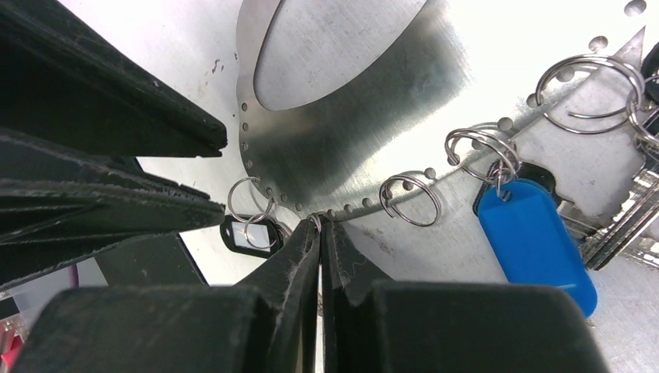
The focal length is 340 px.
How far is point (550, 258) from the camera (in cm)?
10.1
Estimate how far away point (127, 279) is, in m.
0.280
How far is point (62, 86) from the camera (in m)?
0.093
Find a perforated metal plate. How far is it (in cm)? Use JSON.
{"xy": [451, 79], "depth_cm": 11.2}
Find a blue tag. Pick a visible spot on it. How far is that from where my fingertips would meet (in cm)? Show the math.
Where the fingertips would meet: at (320, 227), depth ≈ 14.9 cm
Blue tag: at (531, 242), depth ≈ 10.3 cm
Forward = object depth - fingertip depth = 10.3 - 14.9 = -4.6 cm
Right of the fingertips ≈ 6.6 cm
Down from the fingertips ≈ -0.1 cm
Total distance = √(forward² + right² + down²) = √((-4.6)² + 6.6² + (-0.1)²) = 8.0 cm
